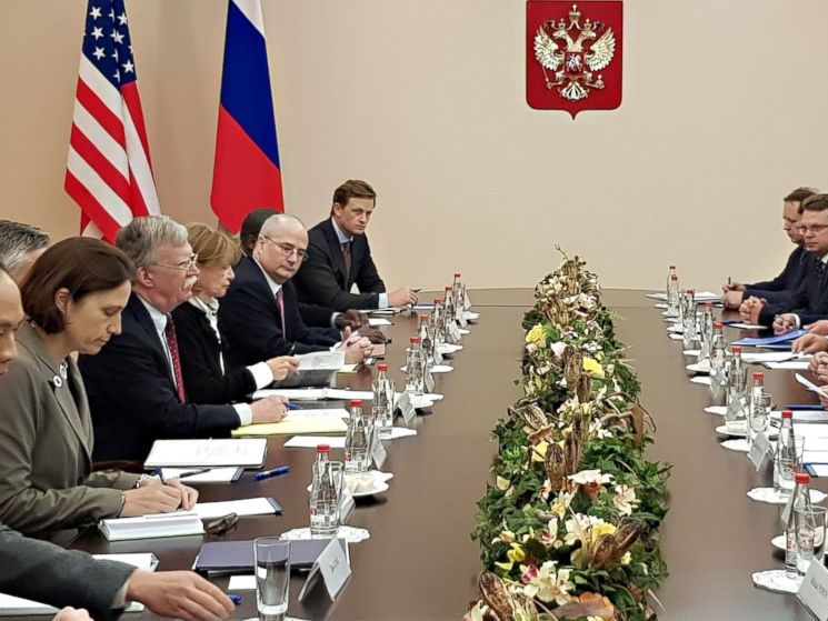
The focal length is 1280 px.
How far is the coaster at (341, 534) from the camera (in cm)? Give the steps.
Edge pixels: (281, 533), (369, 538)
Actual size ≈ 18.9 cm
Size in pixels = √((369 - 281)² + (538 - 533)²) = 88 px
Distance = focal length · actual size / size in pixels = 1280 · 18.9 / 88 = 274.9 cm
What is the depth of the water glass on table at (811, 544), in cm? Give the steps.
Edge pixels: (801, 507), (803, 574)
Actual size ≈ 12.8 cm
Size in pixels = √((803 - 801)² + (574 - 507)²) = 67 px
Distance = focal length · actual size / size in pixels = 1280 · 12.8 / 67 = 244.5 cm
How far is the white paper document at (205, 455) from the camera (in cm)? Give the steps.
Edge pixels: (148, 453), (266, 453)
Actual size ≈ 32.2 cm
Size in pixels = 266 - 148 = 118 px
Distance = focal length · actual size / size in pixels = 1280 · 32.2 / 118 = 349.3 cm
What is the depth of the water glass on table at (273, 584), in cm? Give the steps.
Edge pixels: (271, 538), (271, 620)
Actual size ≈ 13.7 cm
Size in pixels = 620 - 538 = 82 px
Distance = focal length · actual size / size in pixels = 1280 · 13.7 / 82 = 213.9 cm
